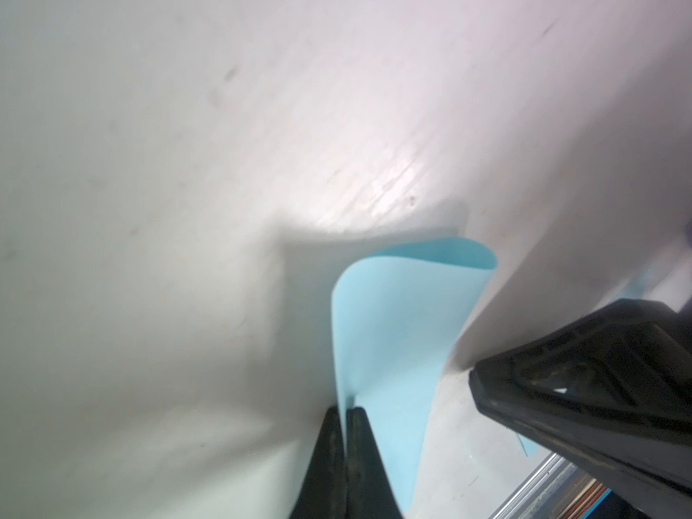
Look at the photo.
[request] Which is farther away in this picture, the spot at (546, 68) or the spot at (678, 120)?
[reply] the spot at (678, 120)
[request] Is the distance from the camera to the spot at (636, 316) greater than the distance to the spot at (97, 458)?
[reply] yes
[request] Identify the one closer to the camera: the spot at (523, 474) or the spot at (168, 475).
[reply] the spot at (168, 475)
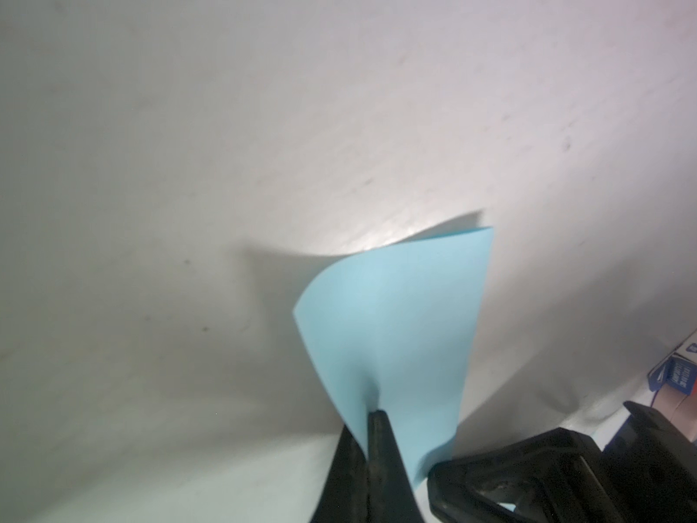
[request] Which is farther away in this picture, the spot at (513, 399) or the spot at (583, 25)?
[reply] the spot at (513, 399)
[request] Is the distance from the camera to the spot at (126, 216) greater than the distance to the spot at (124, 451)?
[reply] no
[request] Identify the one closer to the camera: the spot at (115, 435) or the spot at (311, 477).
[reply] the spot at (115, 435)
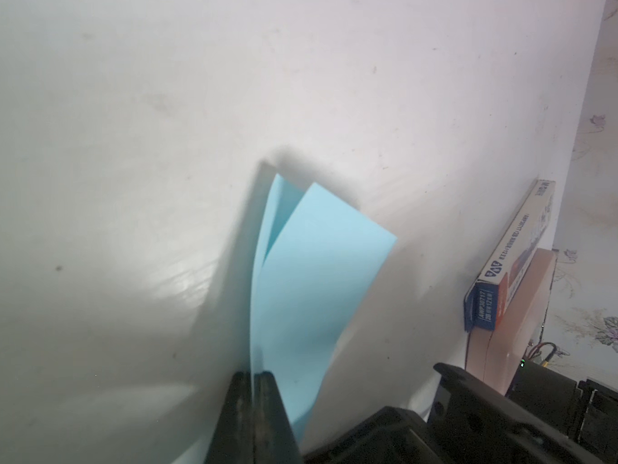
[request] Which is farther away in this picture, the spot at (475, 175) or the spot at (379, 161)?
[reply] the spot at (475, 175)
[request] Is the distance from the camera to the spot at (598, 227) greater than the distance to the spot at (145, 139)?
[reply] yes
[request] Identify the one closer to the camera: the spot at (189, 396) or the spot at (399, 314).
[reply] the spot at (189, 396)
